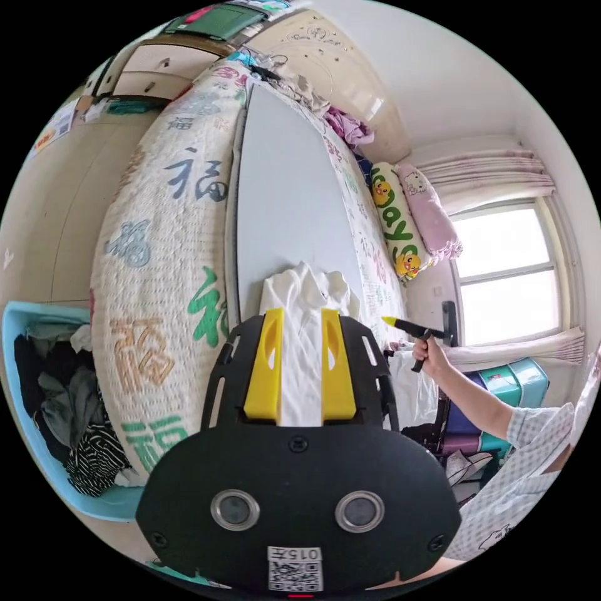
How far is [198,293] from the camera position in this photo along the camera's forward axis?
0.746 ft

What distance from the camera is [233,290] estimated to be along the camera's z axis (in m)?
0.259

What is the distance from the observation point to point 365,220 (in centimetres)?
95.7

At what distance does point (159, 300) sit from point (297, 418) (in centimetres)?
30.5

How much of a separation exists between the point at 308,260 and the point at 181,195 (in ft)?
0.980

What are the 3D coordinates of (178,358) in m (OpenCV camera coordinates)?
(-0.164, 0.068, 0.194)

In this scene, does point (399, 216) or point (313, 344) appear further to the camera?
point (399, 216)

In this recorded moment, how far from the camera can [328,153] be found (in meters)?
0.731

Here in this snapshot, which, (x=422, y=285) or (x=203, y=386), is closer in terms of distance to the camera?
(x=203, y=386)

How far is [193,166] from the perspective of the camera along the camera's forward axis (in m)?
0.227

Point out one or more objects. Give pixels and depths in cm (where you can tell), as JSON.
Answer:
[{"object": "quilt", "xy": [156, 263], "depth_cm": 18.9}, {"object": "window", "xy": [513, 275]}, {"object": "white long sleeve", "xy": [302, 289], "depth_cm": 34.1}, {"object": "grey mat", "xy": [282, 188], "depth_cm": 37.5}]

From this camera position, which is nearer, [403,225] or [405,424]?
[405,424]

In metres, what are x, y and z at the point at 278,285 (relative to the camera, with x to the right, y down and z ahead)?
(-0.041, -0.037, 0.301)

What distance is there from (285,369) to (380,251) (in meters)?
1.077

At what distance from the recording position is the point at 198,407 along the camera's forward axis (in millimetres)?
195

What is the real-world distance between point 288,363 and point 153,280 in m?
0.253

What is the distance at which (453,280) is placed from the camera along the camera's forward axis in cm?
155.8

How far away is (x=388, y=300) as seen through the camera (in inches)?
40.15
